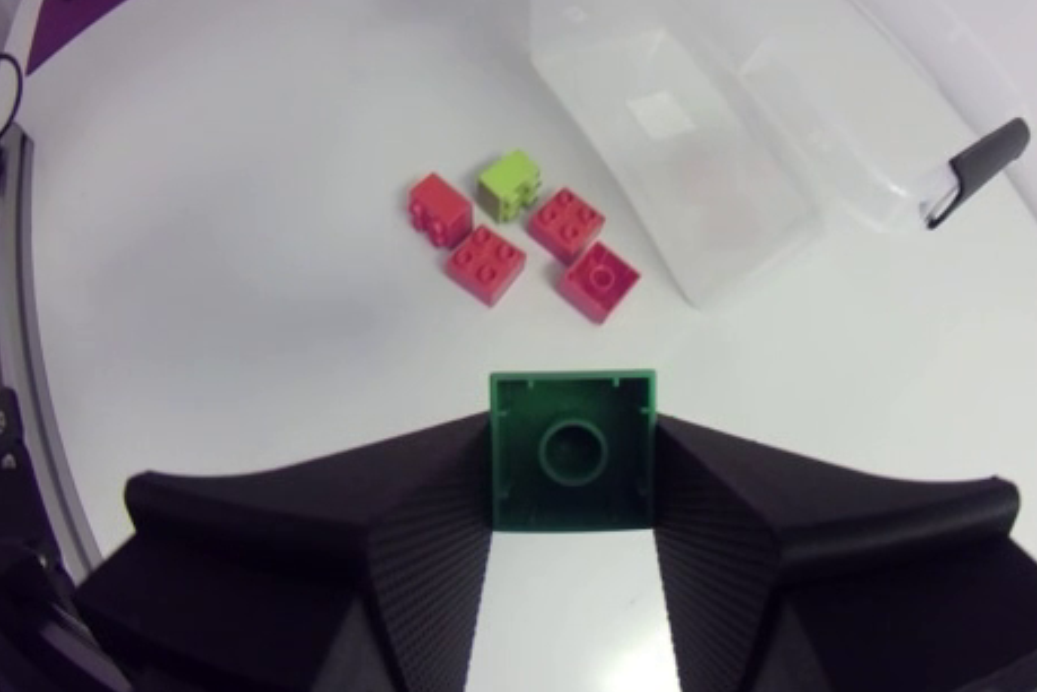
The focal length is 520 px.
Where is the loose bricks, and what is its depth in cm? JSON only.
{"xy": [491, 263], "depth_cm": 27.1}
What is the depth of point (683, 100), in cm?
36.8
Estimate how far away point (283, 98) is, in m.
0.314
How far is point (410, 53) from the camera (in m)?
0.346
